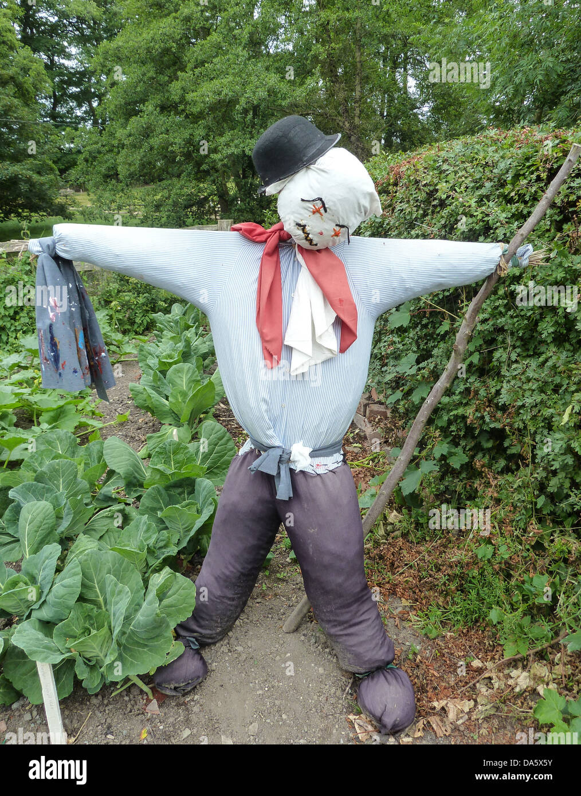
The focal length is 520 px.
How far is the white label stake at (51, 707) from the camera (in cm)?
174.8
